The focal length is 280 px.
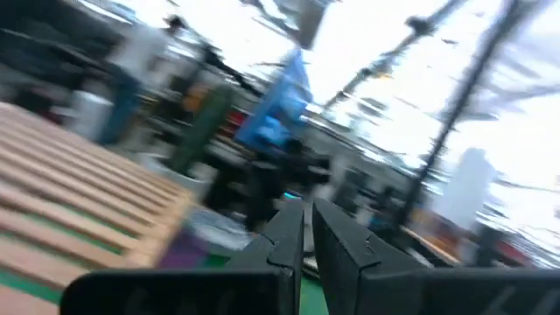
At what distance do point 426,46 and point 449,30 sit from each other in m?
0.327

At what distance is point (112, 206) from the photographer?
0.220 metres

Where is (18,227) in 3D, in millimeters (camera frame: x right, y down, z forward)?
(-141, 35, 150)

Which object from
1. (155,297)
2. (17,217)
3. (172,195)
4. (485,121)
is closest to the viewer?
(155,297)

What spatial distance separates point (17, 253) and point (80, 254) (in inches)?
1.01

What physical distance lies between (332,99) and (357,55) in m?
0.667

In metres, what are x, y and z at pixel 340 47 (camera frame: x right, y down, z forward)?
(0.803, -1.557, 3.886)

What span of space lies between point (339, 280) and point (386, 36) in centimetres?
414.8

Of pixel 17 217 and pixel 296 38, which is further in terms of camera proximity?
pixel 296 38

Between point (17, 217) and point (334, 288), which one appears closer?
point (334, 288)

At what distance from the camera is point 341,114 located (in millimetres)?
4063

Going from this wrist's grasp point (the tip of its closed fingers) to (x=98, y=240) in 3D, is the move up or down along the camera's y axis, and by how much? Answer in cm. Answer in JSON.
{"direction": "down", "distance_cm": 2.9}

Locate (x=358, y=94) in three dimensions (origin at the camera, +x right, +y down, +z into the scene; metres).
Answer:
(1.090, -0.960, 4.066)

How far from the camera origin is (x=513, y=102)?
11.164 ft

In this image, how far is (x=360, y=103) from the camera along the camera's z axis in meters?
4.058

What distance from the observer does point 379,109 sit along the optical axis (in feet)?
13.312

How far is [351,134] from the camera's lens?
4051 millimetres

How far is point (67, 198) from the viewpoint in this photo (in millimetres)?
191

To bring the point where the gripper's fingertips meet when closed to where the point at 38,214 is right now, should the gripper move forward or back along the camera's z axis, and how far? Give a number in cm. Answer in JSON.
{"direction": "forward", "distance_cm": 5.7}

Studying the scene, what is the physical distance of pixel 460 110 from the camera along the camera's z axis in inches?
29.22

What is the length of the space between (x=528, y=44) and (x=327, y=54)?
2.219m

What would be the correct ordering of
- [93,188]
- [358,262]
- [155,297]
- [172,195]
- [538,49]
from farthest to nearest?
1. [538,49]
2. [172,195]
3. [93,188]
4. [358,262]
5. [155,297]

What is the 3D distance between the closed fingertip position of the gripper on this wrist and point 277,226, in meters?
0.032

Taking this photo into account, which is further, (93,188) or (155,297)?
(93,188)

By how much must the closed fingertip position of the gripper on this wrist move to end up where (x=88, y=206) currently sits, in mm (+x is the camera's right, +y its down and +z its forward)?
(-144, 12, 85)

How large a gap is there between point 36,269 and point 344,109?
413.2 centimetres

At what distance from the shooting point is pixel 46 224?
162mm
